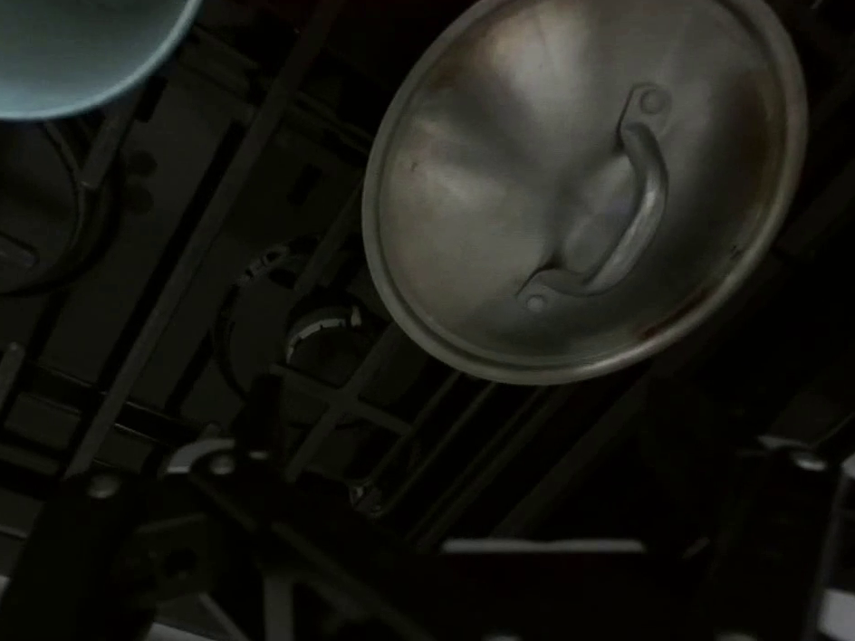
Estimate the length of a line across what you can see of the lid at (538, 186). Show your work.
Physical size ≈ 19.2 cm
Opposite edges: (366, 186), (794, 186)
Apparent size = 794 - 366 = 428 px
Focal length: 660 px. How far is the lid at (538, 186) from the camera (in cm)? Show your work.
Depth = focal length × physical size / apparent size = 660 × 19.2 / 428 = 29.6 cm
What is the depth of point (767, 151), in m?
0.29
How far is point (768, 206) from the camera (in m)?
0.30
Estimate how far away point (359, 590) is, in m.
0.08
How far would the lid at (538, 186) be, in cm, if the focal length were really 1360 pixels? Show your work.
Depth = focal length × physical size / apparent size = 1360 × 19.2 / 428 = 61.0 cm
